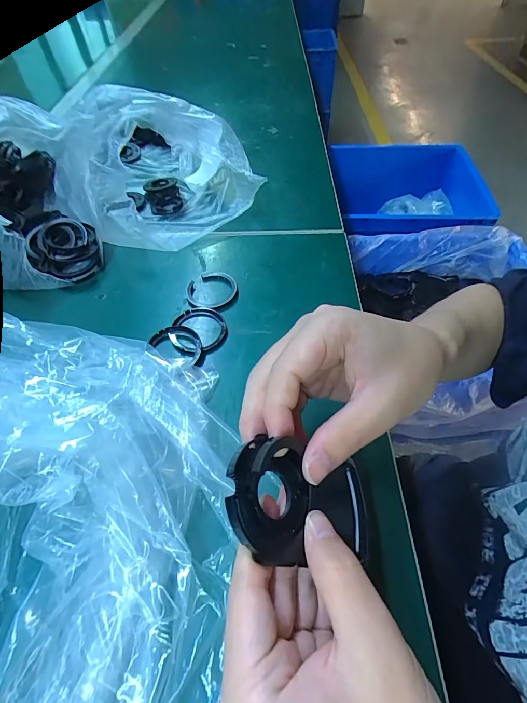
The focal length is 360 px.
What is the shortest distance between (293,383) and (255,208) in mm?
324

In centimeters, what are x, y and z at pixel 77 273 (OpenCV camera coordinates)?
(-19.0, -7.9, 36.5)

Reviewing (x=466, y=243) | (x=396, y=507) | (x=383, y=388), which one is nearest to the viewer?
(x=383, y=388)

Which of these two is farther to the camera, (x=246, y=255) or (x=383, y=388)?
(x=246, y=255)

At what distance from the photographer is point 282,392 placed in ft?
0.57

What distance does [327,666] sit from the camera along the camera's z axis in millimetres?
131

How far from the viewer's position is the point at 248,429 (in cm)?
18.2

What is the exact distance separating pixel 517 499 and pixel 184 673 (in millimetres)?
226

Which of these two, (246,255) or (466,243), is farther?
(466,243)

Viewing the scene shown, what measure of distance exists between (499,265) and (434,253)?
0.16 metres

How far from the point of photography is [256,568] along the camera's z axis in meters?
0.15

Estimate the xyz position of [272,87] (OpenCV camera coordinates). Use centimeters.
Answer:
(1.5, -47.2, 64.0)

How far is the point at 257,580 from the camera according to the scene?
0.475ft

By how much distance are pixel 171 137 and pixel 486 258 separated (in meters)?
0.78

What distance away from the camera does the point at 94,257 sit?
14.83 inches

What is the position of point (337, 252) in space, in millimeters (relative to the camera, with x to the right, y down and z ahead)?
(80, -107, 388)

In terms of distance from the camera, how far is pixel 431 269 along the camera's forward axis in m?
0.90

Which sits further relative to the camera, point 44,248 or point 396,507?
point 44,248

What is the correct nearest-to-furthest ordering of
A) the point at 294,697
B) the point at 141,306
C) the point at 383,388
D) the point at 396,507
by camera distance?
the point at 294,697
the point at 383,388
the point at 396,507
the point at 141,306

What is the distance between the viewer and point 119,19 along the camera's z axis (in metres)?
1.41

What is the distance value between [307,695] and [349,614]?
0.03 m

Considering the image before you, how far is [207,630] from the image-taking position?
7.49 inches

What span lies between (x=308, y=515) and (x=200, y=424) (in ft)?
0.35
